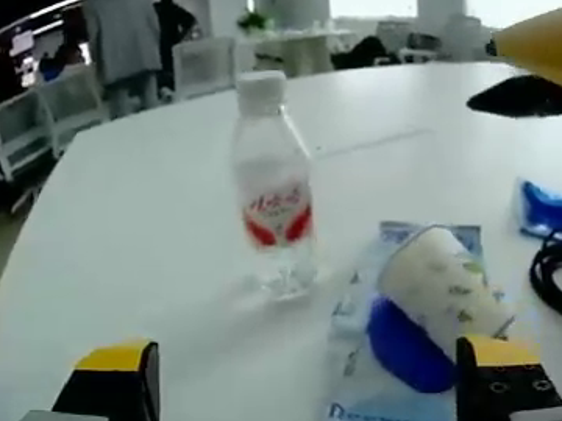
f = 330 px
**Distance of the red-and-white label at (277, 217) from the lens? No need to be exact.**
22 cm

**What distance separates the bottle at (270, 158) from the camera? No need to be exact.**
20 cm

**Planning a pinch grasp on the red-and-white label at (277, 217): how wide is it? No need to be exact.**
5 cm

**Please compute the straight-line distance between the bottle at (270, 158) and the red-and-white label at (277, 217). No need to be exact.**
4 cm

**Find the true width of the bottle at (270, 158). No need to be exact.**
5 cm

